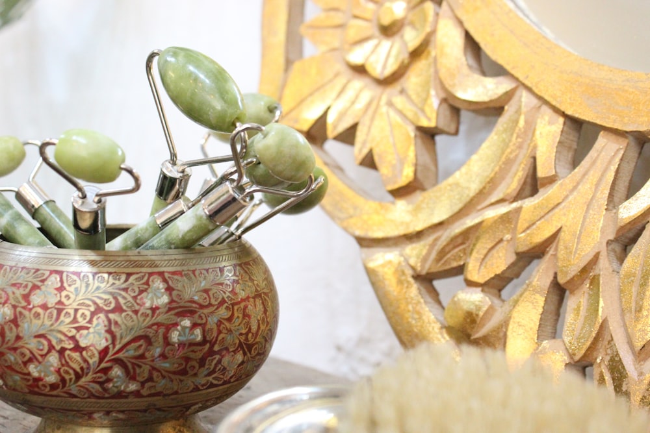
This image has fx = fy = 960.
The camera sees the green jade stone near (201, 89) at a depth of 35.7 cm.
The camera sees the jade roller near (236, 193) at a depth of 36.0 cm.
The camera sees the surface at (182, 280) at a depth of 36.0 cm.
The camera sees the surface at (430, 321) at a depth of 45.7 cm.
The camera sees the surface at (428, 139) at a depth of 48.7 cm.
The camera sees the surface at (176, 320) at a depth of 35.4 cm.
